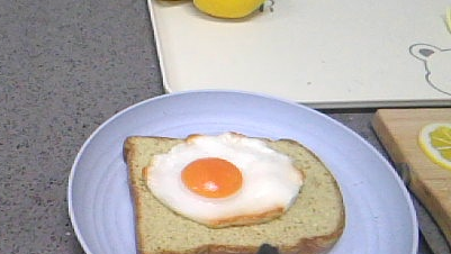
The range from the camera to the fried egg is 36.2cm.
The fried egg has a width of 10.6cm.
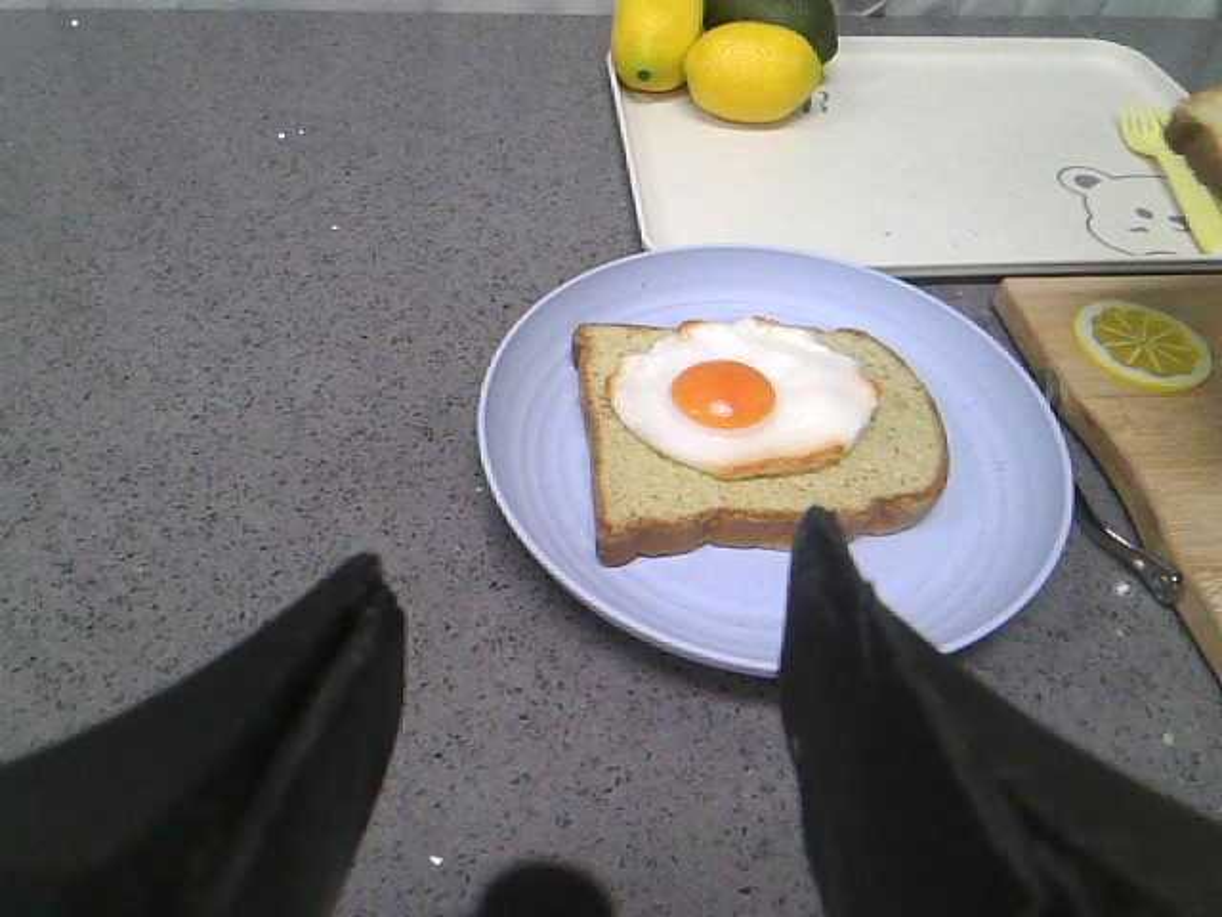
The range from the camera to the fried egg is 36.2cm.
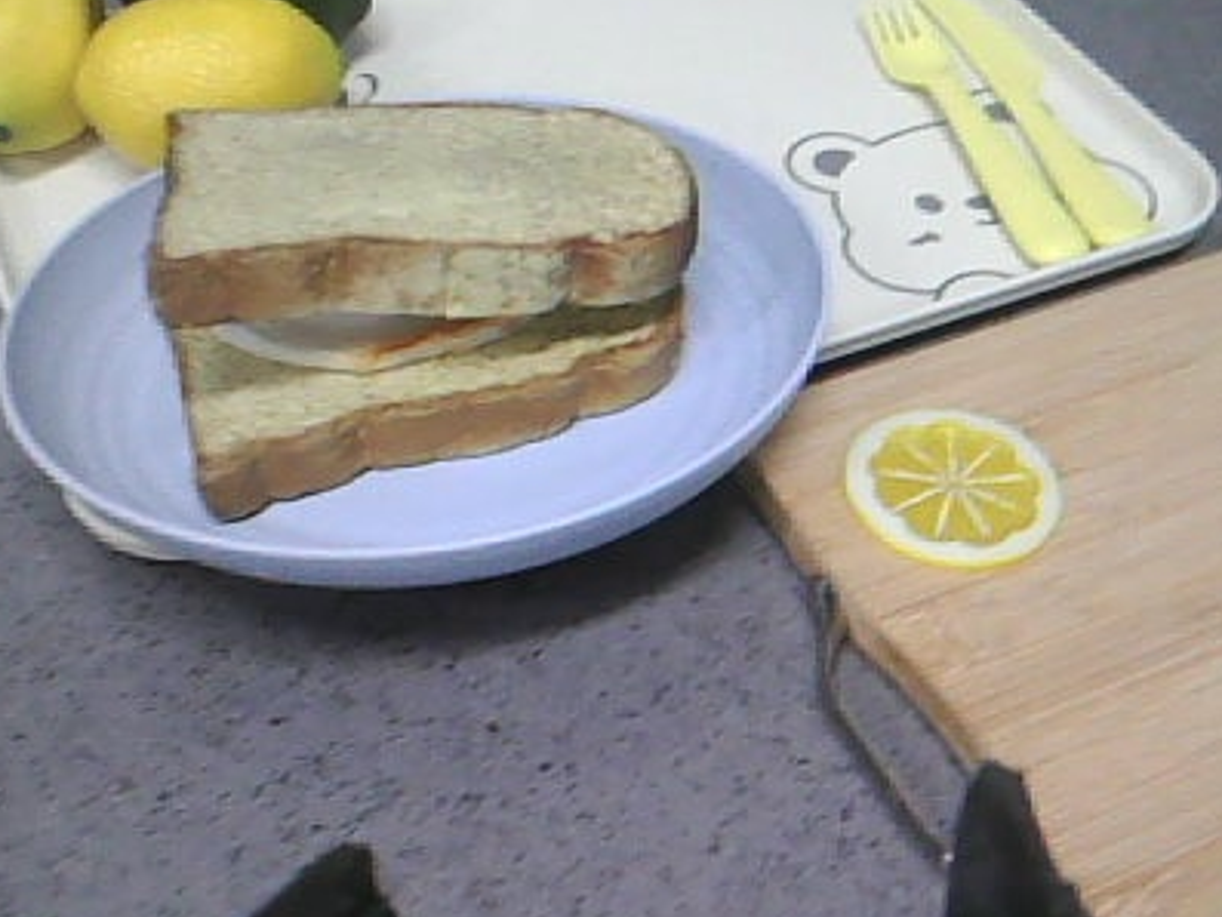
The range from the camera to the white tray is 57.4cm.
